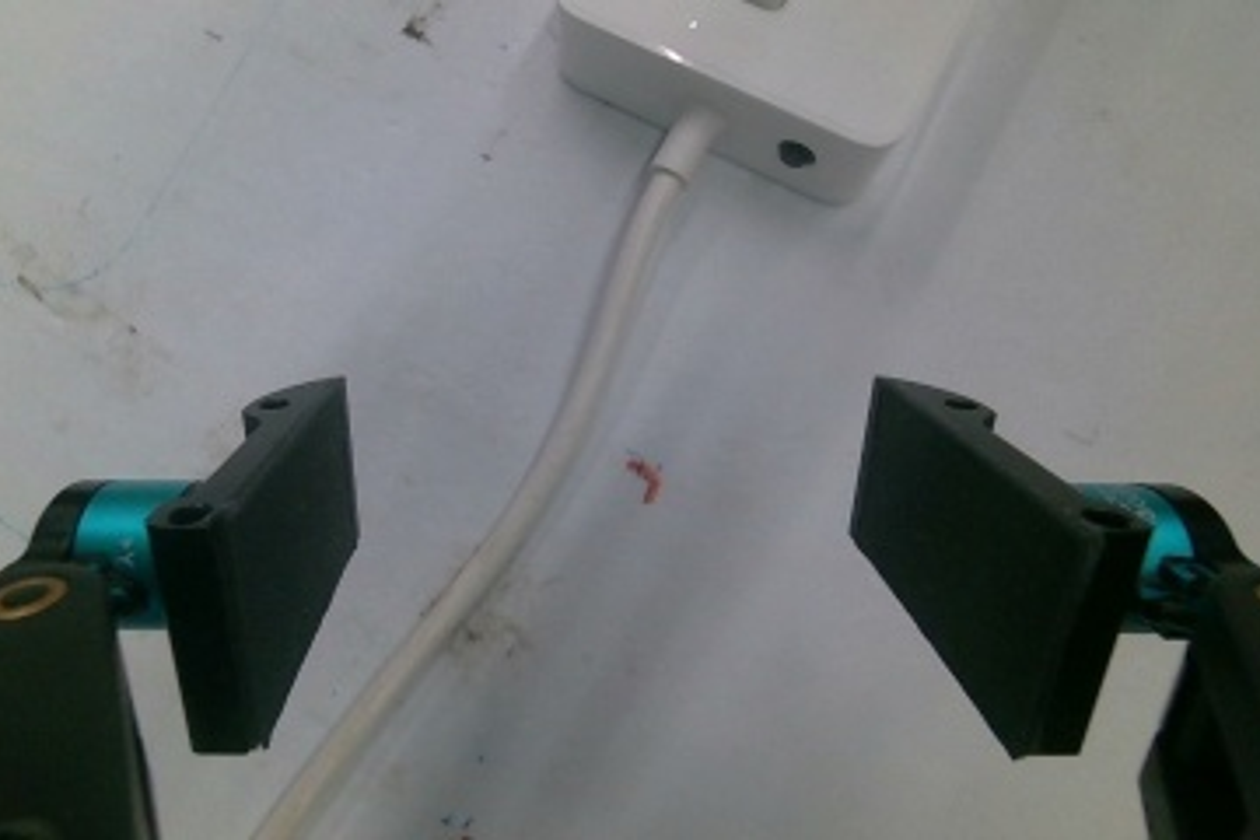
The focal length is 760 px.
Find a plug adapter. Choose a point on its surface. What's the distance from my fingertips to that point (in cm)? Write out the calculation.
Where the fingertips would meet: at (608, 463), depth ≈ 11.2 cm
Plug adapter: at (813, 71), depth ≈ 16.2 cm
Ahead = object depth − fingertip depth = 16.2 − 11.2 = 5.0 cm
Right of the fingertips ≈ 4.9 cm
Down from the fingertips ≈ -8.1 cm
Straight-line distance = √(ahead² + right² + down²) = √(5.0² + 4.9² + (-8.1)²) = 10.7 cm
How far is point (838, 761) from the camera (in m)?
0.167
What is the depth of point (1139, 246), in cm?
17.9
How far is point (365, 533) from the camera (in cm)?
18.3
